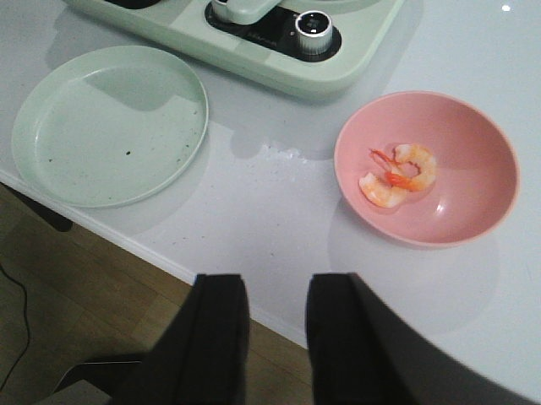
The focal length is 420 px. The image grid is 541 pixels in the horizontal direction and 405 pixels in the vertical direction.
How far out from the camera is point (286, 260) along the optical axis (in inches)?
13.55

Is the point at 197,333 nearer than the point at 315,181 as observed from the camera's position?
Yes

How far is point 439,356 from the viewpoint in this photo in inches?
3.00

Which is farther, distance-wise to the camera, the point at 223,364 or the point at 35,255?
the point at 35,255

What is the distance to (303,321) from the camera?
12.68 inches

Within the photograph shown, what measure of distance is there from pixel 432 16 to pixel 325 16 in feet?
0.569

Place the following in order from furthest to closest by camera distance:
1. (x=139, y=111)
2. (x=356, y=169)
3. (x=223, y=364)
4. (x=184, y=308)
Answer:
(x=139, y=111), (x=356, y=169), (x=184, y=308), (x=223, y=364)

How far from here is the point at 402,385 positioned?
0.218 ft

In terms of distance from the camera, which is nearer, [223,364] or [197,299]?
[223,364]

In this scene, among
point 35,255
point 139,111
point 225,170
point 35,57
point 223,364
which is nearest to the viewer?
point 223,364

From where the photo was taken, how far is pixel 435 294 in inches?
12.79

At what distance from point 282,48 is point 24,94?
27.9 cm

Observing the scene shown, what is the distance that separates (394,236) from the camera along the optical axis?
0.285 metres

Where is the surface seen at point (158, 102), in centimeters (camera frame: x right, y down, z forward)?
(-10.9, -9.0, 41.8)

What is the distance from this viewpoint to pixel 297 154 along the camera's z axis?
1.278 feet

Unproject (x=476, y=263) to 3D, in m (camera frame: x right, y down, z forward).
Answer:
(0.166, 0.057, 0.334)

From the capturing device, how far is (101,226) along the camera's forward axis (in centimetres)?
36.5

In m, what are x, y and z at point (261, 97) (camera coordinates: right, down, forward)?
(-0.006, -0.096, 0.421)

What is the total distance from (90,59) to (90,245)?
2.892 feet

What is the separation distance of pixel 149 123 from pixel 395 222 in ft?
0.811

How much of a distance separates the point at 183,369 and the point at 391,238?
240 mm

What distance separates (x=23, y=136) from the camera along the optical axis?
399 millimetres

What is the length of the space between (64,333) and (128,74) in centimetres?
91.4
